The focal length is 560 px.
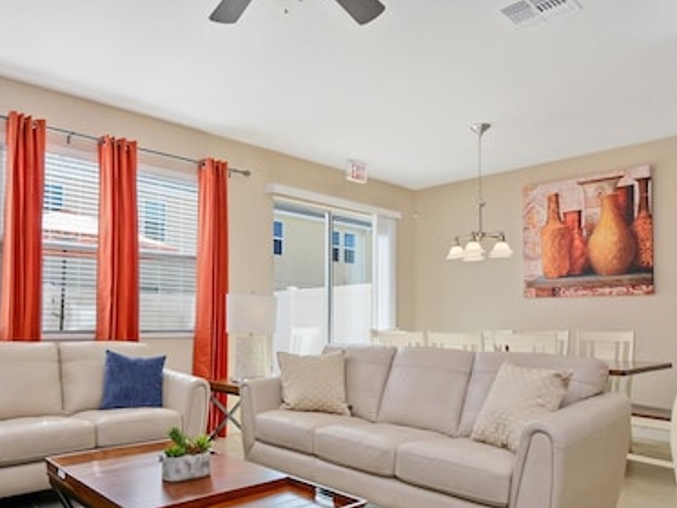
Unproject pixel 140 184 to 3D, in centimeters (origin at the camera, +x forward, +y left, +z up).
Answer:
(468, 169, 58)

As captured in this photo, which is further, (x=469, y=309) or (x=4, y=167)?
(x=469, y=309)

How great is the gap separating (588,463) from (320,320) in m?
4.06

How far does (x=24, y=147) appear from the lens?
385 centimetres

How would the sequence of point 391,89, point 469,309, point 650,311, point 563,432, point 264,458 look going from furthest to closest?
point 469,309 → point 650,311 → point 391,89 → point 264,458 → point 563,432

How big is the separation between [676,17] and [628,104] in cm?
131

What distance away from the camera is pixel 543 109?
464 cm

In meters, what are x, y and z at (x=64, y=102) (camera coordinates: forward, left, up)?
(4.19, 2.09, 1.14)

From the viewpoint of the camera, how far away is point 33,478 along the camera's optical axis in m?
2.79

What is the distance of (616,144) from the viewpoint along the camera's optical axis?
556 cm

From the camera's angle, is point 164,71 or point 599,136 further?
point 599,136

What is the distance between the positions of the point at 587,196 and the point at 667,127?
889mm

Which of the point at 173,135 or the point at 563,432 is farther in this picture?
the point at 173,135

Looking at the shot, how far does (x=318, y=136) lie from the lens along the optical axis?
5.28 meters

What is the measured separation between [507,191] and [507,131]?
1379mm

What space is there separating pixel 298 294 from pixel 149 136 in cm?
223

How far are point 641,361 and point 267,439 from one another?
10.6 ft

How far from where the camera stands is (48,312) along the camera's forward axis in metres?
4.01

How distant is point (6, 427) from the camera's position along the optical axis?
2.82 meters

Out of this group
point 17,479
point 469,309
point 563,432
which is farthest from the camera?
point 469,309

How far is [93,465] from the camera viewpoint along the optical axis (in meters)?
2.26

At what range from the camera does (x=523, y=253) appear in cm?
619

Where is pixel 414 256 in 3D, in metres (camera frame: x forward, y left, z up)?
(7.26, -0.95, -0.06)
